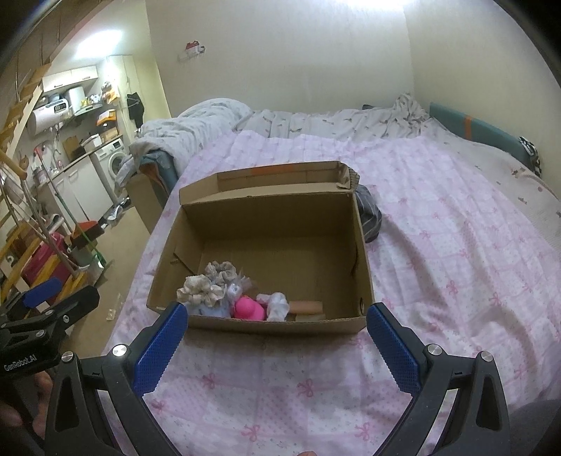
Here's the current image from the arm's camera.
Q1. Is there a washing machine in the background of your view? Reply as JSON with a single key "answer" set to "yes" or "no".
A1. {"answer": "yes"}

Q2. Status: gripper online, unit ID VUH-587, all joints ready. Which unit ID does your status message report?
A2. Unit ID VUH-587

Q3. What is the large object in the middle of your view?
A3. It is an open cardboard box with a few items inside.

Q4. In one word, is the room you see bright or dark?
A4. Bright

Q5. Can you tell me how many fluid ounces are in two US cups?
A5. Two US cups equal 16 US fluid ounces.

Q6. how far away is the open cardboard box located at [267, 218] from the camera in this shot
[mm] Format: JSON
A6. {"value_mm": 354}

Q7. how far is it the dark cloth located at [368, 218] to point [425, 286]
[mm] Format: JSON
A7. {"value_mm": 159}

